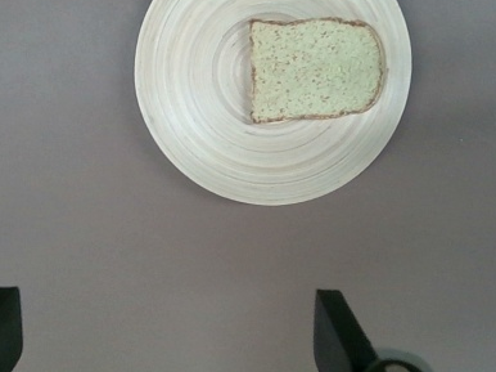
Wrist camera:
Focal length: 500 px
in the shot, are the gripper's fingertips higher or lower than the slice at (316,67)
Lower.
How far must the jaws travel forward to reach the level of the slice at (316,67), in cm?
39.6 centimetres.
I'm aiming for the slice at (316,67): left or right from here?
Right.
